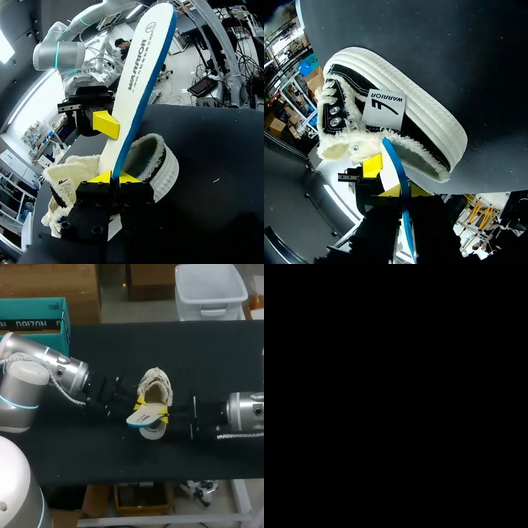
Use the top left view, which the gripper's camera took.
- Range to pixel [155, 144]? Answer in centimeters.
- Looks like 13.6 centimeters.
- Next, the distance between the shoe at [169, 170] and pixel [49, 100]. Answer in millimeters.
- Just about 4827 millimeters.
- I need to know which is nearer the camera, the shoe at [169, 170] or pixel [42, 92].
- The shoe at [169, 170] sits closer.
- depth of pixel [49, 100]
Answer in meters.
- Around 3.536 meters.
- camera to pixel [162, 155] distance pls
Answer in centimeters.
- About 12.0 centimeters from the camera.
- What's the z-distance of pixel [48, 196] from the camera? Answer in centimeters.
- Roughly 33.8 centimeters from the viewpoint.
